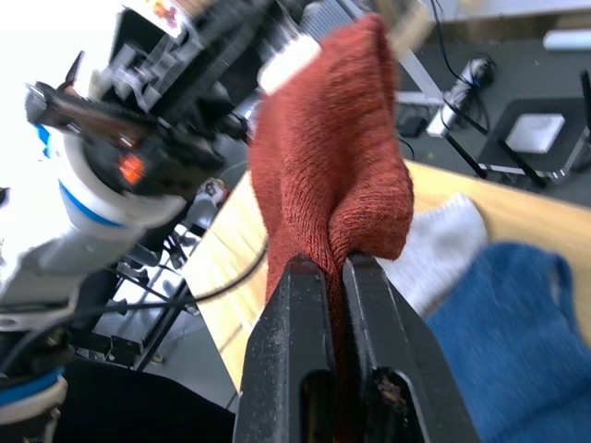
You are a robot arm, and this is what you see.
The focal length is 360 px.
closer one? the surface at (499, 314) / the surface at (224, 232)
surface at (499, 314)
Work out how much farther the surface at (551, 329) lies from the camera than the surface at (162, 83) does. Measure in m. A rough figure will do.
0.09
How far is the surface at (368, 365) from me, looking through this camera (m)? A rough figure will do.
0.06
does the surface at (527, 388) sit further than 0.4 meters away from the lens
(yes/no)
No.
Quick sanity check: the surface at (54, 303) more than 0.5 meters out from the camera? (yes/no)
No.
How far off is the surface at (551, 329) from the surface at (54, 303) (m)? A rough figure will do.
0.31
